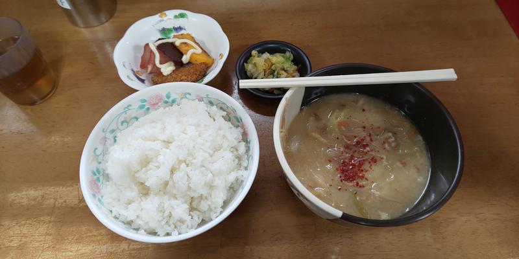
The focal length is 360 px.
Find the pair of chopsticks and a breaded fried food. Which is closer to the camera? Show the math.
Pair of chopsticks: pixel (354, 78), depth: about 33.3 cm
Breaded fried food: pixel (183, 74), depth: about 42.5 cm
Compare the depths: 33.3 < 42.5
Closer to the camera: pair of chopsticks
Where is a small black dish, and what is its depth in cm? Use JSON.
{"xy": [272, 50], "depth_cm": 44.7}
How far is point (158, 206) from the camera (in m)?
0.318
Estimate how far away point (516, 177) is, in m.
0.374
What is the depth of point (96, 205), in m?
0.310
